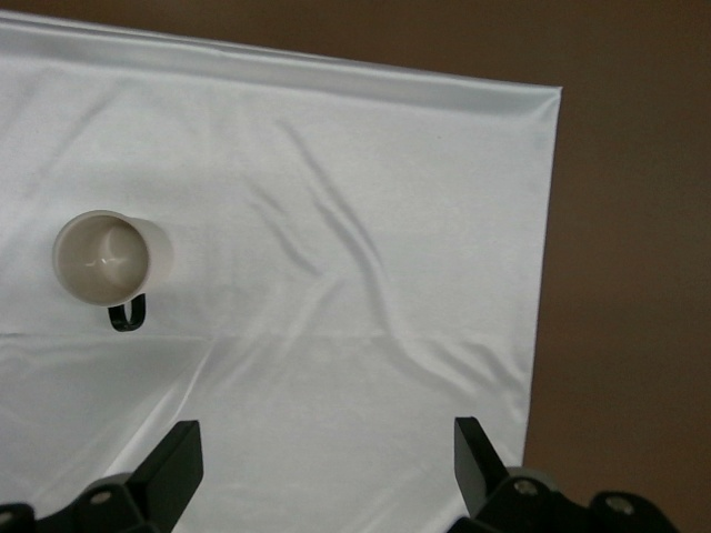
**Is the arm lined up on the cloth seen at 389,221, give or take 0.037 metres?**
no

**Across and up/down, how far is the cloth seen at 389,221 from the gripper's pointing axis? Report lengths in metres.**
It's 0.052 metres right and 0.074 metres up in the gripper's frame.

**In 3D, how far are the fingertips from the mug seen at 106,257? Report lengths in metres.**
My estimate: 0.441 metres.

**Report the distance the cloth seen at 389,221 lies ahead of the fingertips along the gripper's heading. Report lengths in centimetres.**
Around 37.3 centimetres forward.

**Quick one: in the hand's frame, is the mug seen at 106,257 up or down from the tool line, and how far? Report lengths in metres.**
The TCP, moving up or down in gripper coordinates to center on the mug seen at 106,257, needs to go 0.034 metres up.

